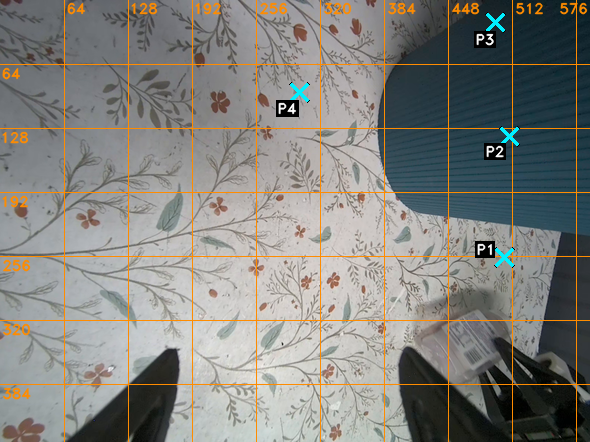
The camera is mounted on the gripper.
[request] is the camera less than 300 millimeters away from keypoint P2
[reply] yep
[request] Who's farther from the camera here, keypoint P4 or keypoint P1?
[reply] keypoint P1
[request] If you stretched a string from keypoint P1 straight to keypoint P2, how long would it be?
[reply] 397 millimeters
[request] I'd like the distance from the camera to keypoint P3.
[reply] 200 millimeters
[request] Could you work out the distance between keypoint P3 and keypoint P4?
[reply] 160 millimeters
